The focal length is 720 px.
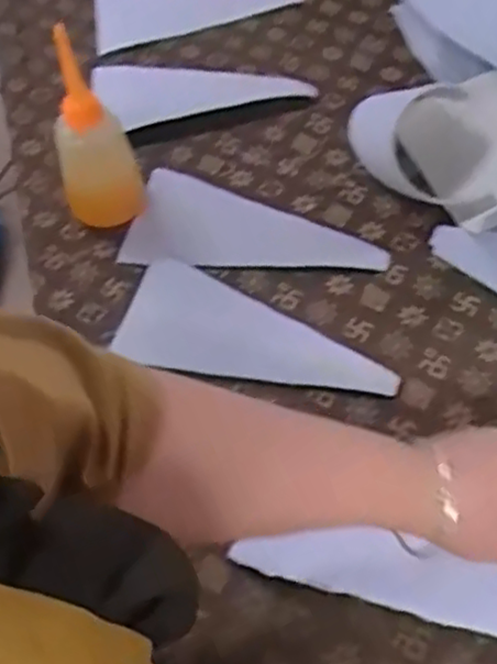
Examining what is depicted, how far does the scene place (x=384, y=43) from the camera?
759 mm

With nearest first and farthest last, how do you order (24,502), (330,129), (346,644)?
(24,502), (346,644), (330,129)

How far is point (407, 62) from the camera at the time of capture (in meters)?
0.751

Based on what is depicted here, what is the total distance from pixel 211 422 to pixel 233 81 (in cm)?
45.8

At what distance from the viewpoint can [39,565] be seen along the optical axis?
0.782 ft

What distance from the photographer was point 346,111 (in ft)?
2.310

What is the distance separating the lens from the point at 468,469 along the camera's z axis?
41.9cm

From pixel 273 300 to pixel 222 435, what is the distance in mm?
258

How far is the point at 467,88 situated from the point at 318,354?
0.289 metres

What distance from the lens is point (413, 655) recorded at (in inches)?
18.76

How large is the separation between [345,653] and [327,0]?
0.653m

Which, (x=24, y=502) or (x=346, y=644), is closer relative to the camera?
(x=24, y=502)

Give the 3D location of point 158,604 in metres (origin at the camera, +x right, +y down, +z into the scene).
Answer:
(-0.035, 0.107, 0.283)

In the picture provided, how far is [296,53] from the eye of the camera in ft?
2.477

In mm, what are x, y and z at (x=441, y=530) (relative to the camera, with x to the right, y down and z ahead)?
(108, 112, 409)

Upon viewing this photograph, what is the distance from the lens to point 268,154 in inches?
27.04

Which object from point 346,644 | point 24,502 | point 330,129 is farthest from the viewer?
point 330,129

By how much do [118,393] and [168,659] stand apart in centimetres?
23.9

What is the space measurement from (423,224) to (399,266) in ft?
0.159

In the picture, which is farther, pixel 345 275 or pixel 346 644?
pixel 345 275

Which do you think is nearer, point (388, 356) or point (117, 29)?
point (388, 356)

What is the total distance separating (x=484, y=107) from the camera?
25.82 inches

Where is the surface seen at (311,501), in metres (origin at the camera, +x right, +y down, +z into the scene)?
(0.035, 0.093, 0.397)
